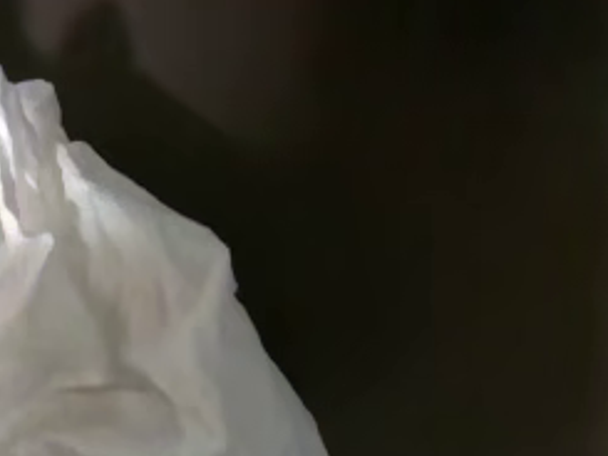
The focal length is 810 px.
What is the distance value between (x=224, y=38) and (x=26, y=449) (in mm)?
57

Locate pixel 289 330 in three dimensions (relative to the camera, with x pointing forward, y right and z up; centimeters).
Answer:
(10.2, -0.2, -1.3)

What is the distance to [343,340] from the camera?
102 mm

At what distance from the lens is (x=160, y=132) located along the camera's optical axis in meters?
0.103

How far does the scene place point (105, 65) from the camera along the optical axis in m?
0.103

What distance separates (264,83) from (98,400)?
4.4 centimetres

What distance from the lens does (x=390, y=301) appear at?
0.102 metres

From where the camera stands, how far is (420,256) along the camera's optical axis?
10.2cm

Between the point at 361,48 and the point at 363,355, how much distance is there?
38 mm

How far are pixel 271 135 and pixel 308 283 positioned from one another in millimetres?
19

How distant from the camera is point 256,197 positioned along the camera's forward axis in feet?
0.336

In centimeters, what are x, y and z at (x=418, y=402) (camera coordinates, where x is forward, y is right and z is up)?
(10.2, 1.4, -2.2)

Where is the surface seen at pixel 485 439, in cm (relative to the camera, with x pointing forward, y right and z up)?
(10.2, 2.3, -2.7)

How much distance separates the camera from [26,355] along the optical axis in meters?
0.095

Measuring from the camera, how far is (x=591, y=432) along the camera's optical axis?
0.102 m

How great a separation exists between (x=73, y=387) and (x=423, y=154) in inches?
2.03

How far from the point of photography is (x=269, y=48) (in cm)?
10.2

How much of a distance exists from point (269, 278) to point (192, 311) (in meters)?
0.012
